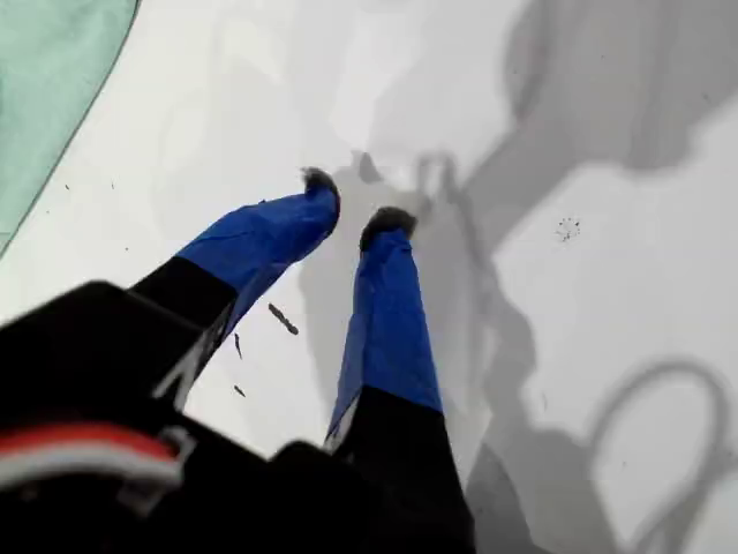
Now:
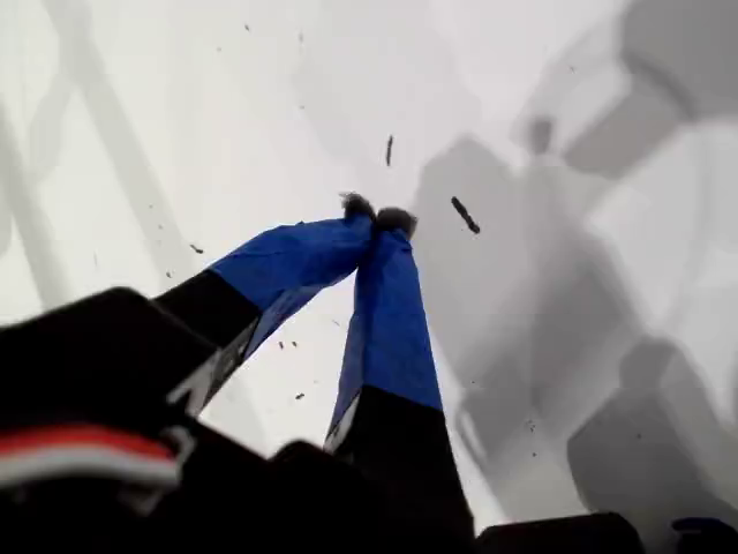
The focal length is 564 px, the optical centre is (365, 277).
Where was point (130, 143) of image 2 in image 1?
out of view
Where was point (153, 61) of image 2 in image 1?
out of view
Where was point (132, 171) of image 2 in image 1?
out of view
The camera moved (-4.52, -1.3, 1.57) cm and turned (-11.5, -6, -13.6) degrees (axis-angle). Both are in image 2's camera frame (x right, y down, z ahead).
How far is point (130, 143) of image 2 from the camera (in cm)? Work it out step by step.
Same point in image 1: out of view, so can't triangulate
Depth: about 35.4 cm
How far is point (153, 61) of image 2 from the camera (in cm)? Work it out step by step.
Same point in image 1: out of view, so can't triangulate
Depth: about 31.9 cm
